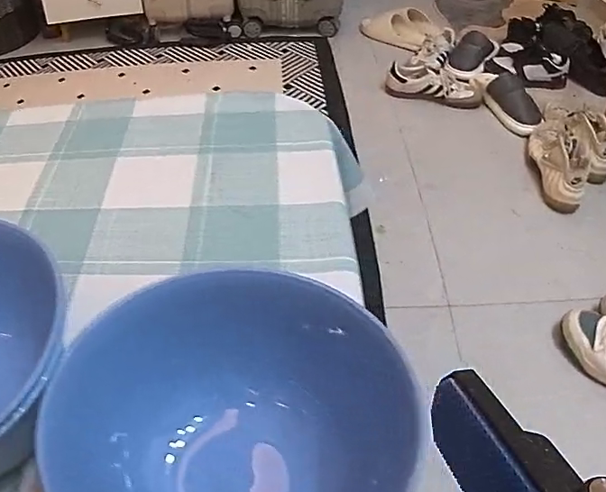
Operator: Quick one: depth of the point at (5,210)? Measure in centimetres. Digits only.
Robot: 43.9
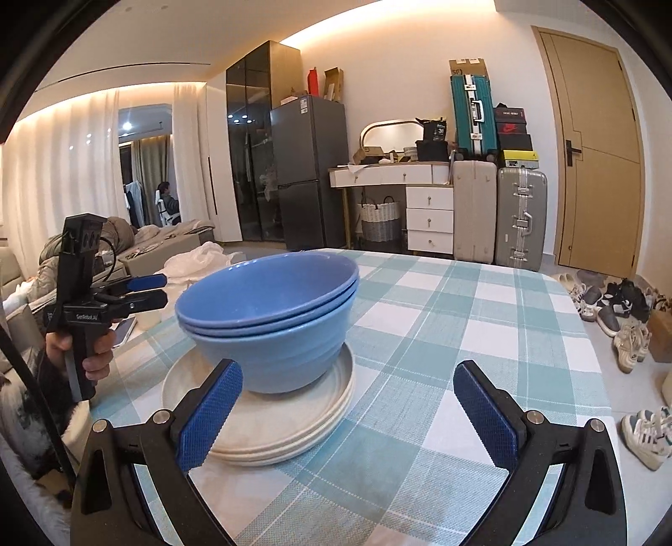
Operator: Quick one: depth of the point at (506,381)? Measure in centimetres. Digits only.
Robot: 22.3
